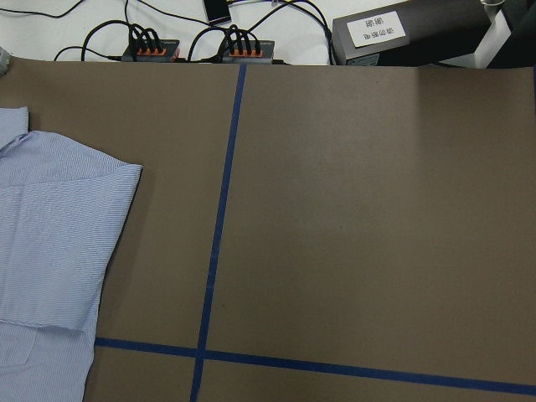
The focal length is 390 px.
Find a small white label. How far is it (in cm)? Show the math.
Position in the image: (380, 28)
Edge pixels: (351, 36), (400, 23)
Size in pixels = √((400 − 351)² + (36 − 23)²) = 51 px
True size ≈ 7.9 cm
Distance = focal length × true size / size in pixels = 390 × 7.9 / 51 = 60.4 cm
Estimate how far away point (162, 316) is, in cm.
47.4
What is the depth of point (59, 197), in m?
0.537
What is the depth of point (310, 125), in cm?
53.0
